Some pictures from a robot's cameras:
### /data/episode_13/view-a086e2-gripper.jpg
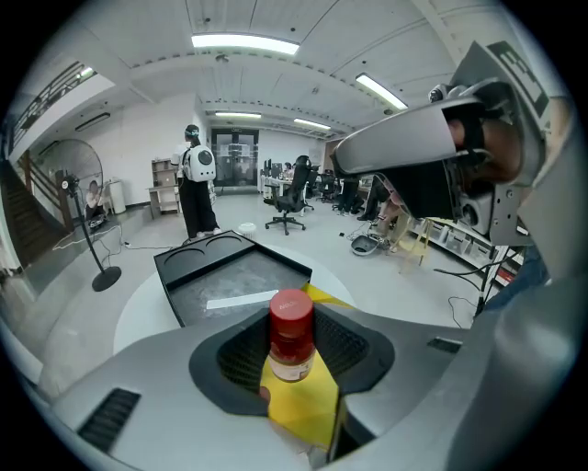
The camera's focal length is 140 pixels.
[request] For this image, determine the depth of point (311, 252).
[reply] Somewhere near 1789 mm.
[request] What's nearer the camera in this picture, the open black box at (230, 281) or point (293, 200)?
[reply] I'd say the open black box at (230, 281).
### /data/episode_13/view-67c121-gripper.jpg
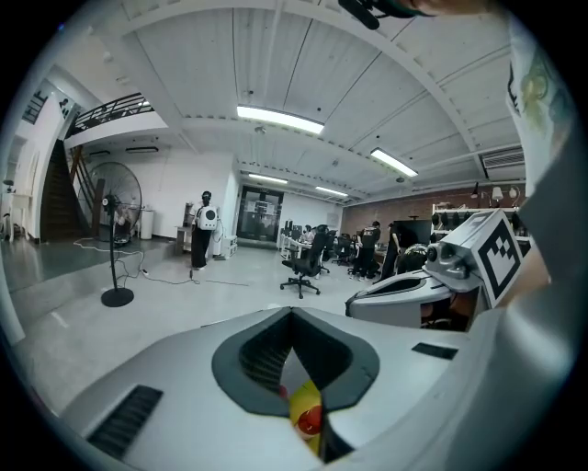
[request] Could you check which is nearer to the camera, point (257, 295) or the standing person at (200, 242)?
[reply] Point (257, 295), I think.
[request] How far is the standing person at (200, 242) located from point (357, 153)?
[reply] I'd say 3846 mm.
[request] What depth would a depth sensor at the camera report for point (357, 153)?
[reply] That's 2722 mm.
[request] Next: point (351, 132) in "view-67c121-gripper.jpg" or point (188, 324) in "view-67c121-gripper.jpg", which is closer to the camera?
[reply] point (188, 324) in "view-67c121-gripper.jpg"
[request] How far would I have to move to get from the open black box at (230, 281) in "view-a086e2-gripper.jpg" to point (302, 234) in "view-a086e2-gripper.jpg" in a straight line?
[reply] 2087 mm
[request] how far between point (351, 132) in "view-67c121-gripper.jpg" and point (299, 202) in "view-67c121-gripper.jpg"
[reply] My estimate is 3331 mm.
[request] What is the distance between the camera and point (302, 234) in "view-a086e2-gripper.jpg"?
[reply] Maybe 2288 mm.
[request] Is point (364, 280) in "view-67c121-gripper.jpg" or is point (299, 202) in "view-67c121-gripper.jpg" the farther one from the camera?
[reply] My answer is point (299, 202) in "view-67c121-gripper.jpg".
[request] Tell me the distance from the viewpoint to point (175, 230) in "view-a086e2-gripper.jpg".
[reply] About 2008 mm.
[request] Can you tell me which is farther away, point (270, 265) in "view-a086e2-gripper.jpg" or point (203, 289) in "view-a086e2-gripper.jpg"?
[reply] Looks like point (270, 265) in "view-a086e2-gripper.jpg".
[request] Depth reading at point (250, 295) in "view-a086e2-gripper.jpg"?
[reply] Estimated at 198 mm.
